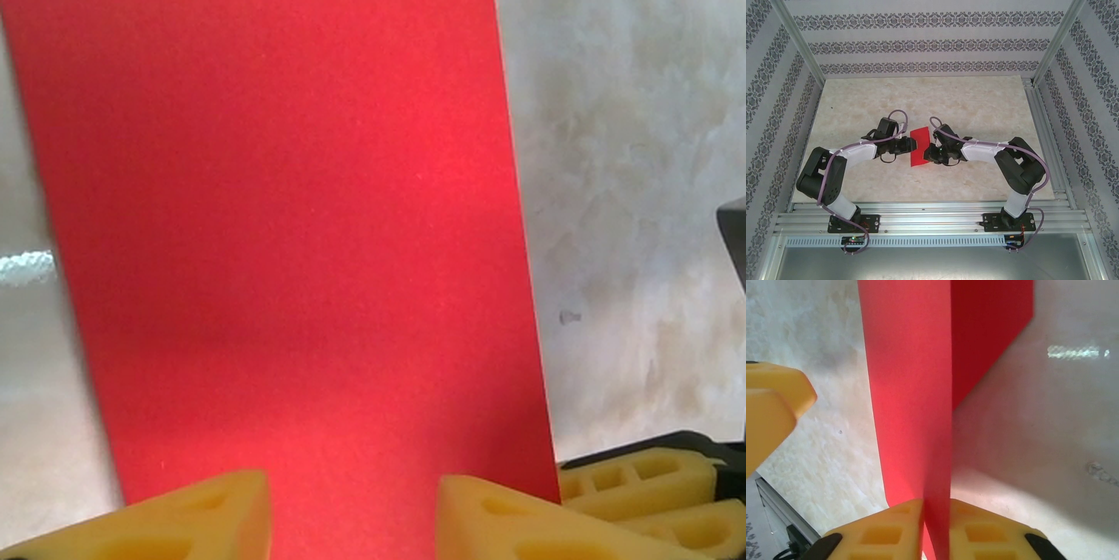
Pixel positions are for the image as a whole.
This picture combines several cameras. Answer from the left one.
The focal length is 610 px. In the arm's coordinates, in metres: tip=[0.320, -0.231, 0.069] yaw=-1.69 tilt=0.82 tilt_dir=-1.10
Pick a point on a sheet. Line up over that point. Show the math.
Sheet: at (268, 213)
Spot straight below the gripper: (226, 442)
Offset right in the image ≈ 0.007 m
Offset up in the image ≈ 0.046 m
Image right, in the arm's axes = (cos(yaw), sin(yaw)) = (cos(-1.69), sin(-1.69)) = (-0.119, -0.993)
Image up, in the arm's axes = (-sin(yaw), cos(yaw)) = (0.993, -0.119)
Move = offset right × image right + offset up × image up = 0.007 × (-0.119, -0.993) + 0.046 × (0.993, -0.119) = (0.045, -0.012) m
Goal = tip + move = (0.320, -0.231) + (0.045, -0.012) = (0.365, -0.243) m
Distance to move = √(0.045² + (-0.012)²) = 0.047 m
Lined up already (within 0.02 m)? 0.047 ≥ 0.02, so no
